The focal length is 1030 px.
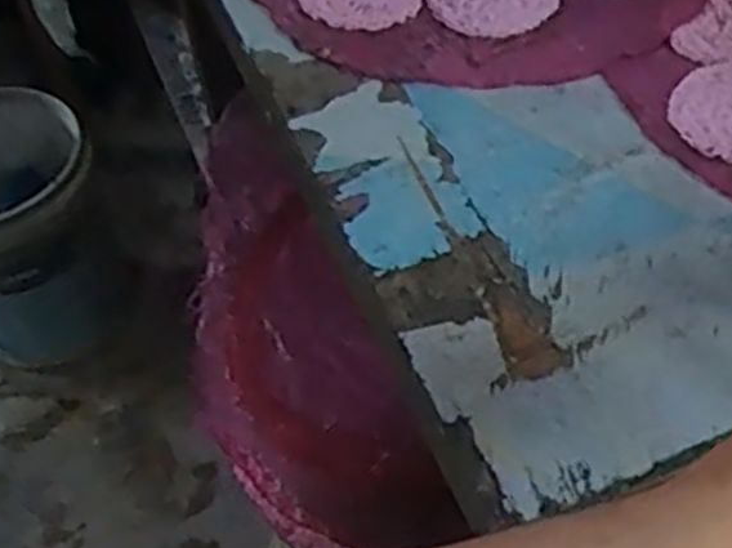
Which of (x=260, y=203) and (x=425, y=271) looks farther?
(x=260, y=203)

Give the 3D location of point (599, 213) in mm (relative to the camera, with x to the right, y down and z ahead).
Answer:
(119, -31, 522)

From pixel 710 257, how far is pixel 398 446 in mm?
264

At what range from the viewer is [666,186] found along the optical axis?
1.741ft

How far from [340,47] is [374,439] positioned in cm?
25.3

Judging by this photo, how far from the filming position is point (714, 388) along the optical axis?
1.448ft

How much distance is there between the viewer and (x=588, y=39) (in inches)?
23.93

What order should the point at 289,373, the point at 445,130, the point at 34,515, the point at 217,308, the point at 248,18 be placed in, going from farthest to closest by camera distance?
1. the point at 34,515
2. the point at 217,308
3. the point at 289,373
4. the point at 248,18
5. the point at 445,130

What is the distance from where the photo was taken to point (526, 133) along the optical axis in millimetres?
568

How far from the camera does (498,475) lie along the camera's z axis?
42.6cm

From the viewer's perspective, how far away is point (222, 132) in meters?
0.899

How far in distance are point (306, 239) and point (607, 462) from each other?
410 mm

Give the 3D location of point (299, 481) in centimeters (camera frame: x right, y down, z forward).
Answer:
(-4.6, 14.4, 71.0)

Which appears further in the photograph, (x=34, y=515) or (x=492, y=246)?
(x=34, y=515)

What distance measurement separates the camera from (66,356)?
1696mm

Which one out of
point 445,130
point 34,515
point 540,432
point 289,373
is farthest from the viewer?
point 34,515

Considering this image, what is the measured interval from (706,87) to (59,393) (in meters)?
1.338

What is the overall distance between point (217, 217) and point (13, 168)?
0.877 meters

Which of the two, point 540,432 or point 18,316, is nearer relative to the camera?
point 540,432

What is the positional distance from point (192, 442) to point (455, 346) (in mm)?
1140

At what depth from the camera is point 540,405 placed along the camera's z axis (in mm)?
446

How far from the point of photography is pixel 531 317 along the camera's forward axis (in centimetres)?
48.0

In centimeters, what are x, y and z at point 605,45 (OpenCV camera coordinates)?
(14.0, -13.3, 60.1)
